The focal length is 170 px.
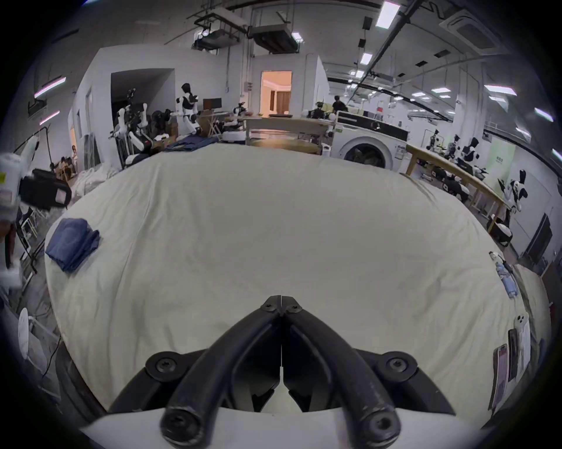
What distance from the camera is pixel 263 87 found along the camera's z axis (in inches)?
193.16

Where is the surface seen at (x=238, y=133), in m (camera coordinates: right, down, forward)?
(-0.944, -2.047, 3.289)

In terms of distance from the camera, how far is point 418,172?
3.429 metres

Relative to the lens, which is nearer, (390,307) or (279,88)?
(390,307)

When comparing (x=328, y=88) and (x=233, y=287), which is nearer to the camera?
(x=233, y=287)

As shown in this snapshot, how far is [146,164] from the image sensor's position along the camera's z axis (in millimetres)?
639

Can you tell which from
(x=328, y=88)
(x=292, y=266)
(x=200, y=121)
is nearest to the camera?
(x=292, y=266)

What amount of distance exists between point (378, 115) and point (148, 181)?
1.945 m

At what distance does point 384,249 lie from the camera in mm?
291

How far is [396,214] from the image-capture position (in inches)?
15.79

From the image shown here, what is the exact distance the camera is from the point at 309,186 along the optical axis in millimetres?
489

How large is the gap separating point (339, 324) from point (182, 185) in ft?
1.760

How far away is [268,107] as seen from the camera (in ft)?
18.206

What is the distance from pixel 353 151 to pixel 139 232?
1367 millimetres

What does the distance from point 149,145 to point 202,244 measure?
9.589 ft

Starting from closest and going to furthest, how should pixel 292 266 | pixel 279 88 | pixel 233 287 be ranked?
pixel 233 287
pixel 292 266
pixel 279 88

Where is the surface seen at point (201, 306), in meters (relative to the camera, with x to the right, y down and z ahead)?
(-0.104, 0.108, 0.186)

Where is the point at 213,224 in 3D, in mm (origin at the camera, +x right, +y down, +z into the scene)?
(-135, 1, 317)

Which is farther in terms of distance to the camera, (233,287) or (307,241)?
(307,241)

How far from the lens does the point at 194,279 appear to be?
0.709 feet

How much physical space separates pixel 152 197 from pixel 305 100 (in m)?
6.154

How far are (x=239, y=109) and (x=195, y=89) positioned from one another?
2299 mm

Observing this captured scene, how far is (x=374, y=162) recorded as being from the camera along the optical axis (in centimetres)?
115.4
